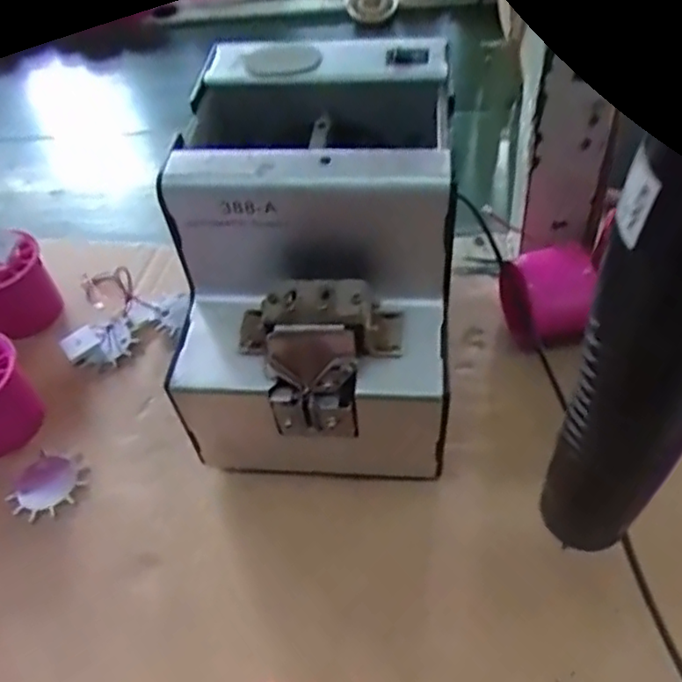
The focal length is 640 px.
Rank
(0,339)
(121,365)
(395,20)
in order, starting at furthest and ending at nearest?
(395,20)
(121,365)
(0,339)

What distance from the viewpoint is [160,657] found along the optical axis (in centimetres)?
30.1

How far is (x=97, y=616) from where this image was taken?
30.9cm

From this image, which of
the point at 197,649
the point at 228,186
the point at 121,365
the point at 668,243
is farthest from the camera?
the point at 121,365

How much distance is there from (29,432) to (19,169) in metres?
0.404

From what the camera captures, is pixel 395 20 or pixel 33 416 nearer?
pixel 33 416

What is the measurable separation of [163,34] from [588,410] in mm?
691

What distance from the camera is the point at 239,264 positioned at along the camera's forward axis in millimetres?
297

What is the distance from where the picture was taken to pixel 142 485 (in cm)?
34.6

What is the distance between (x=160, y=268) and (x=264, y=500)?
0.657 ft

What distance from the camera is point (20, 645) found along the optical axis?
0.996 ft

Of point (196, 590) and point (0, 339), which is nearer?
point (196, 590)

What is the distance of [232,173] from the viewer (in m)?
0.266

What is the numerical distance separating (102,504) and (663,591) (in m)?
0.277

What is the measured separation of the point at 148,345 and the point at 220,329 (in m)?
0.122

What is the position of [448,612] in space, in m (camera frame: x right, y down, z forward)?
(0.048, 0.121, 0.287)

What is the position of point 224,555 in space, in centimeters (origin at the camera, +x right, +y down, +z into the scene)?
(-5.8, 10.7, 32.1)

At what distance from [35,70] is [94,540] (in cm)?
57.0

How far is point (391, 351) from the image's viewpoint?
11.13 inches

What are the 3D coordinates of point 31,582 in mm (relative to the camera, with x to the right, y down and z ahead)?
(-155, 120, 320)

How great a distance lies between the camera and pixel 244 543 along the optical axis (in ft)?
1.065

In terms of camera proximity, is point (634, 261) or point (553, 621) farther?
point (553, 621)

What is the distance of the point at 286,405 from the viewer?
28.4cm
